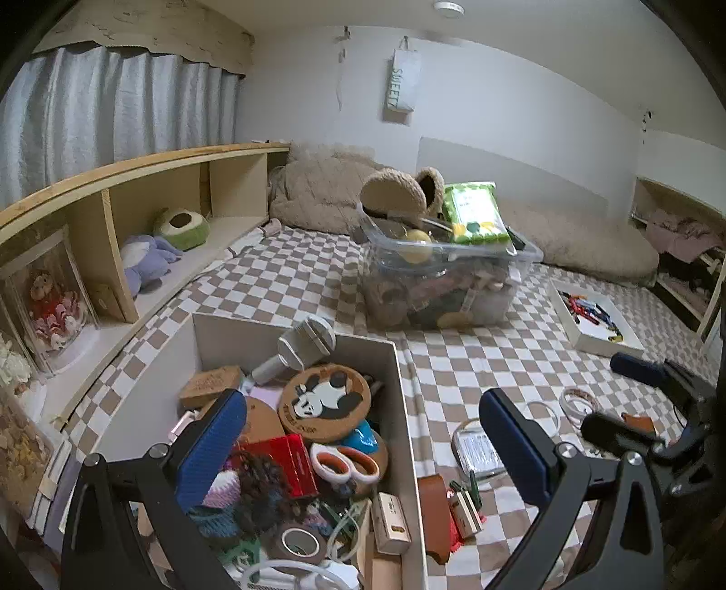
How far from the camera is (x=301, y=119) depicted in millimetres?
1039

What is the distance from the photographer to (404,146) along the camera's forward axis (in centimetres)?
108.8

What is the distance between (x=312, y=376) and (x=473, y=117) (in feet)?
4.247

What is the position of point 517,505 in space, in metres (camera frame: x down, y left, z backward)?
(0.243, -0.196, -0.245)

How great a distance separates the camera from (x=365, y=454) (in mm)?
245

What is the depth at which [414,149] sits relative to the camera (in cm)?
109.2

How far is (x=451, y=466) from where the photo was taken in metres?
0.306

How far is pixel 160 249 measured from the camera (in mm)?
520

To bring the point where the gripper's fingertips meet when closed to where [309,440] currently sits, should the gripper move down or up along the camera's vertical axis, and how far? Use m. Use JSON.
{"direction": "down", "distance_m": 0.087}

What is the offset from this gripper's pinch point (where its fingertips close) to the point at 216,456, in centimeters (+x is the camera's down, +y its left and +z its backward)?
(1.6, 5.0, 5.3)

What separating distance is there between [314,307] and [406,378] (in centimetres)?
24.8

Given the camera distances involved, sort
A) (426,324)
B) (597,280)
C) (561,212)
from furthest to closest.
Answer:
(561,212), (597,280), (426,324)

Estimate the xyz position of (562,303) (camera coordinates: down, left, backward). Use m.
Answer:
(-0.022, -0.567, -0.633)

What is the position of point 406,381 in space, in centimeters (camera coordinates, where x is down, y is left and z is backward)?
(11.3, -7.5, -44.0)

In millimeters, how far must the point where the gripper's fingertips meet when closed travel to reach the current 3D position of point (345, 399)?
153

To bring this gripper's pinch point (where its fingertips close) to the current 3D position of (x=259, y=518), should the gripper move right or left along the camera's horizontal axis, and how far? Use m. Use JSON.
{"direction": "left", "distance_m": 0.073}

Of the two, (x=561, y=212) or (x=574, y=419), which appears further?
(x=561, y=212)

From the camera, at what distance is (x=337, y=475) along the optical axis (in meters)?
0.196

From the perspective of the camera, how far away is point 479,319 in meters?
0.591

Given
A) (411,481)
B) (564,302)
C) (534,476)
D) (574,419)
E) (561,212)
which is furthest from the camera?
(561,212)

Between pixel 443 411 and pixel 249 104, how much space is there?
4.748ft

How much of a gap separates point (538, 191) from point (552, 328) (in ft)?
2.963

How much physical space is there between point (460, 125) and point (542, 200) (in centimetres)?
55.7

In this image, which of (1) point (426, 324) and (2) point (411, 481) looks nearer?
(2) point (411, 481)

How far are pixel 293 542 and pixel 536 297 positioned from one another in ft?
2.794

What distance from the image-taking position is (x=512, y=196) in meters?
1.131

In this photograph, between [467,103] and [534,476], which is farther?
[467,103]
